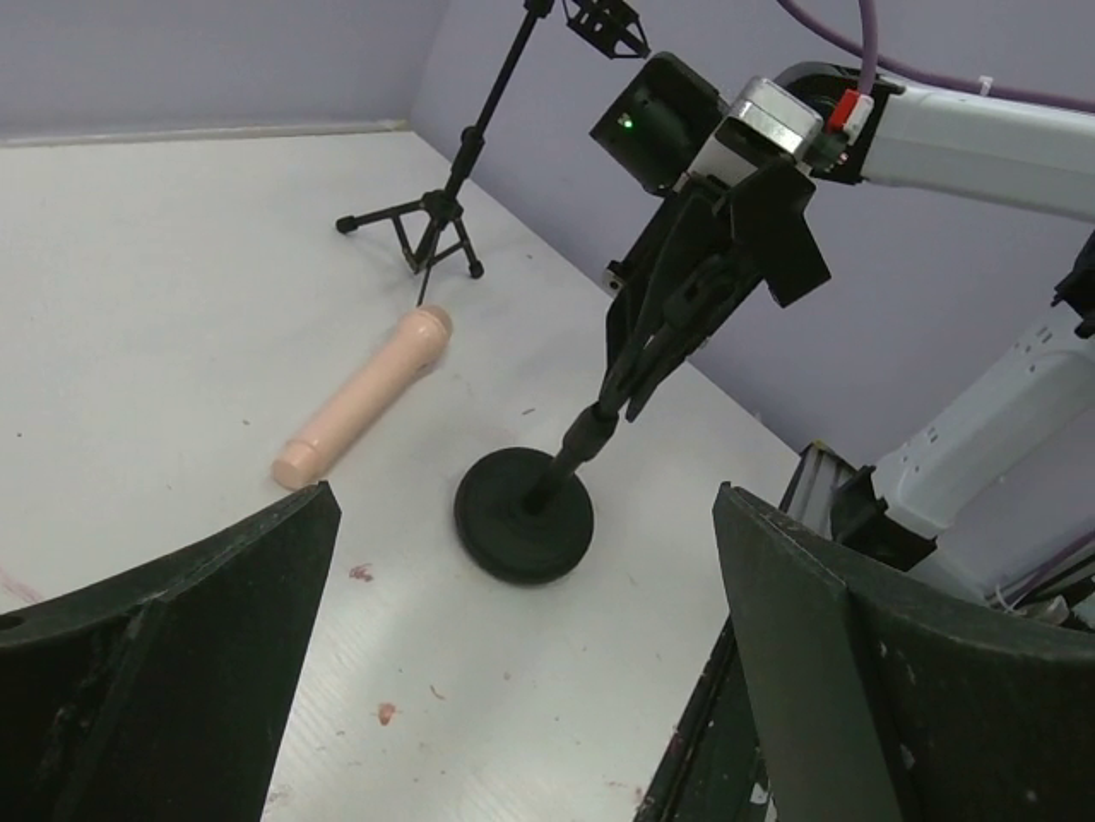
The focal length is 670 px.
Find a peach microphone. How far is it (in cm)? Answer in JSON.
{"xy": [423, 333], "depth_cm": 58.0}
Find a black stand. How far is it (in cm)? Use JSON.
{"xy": [438, 204], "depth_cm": 64.2}
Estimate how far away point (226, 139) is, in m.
0.716
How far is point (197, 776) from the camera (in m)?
0.093
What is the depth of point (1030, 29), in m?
0.633
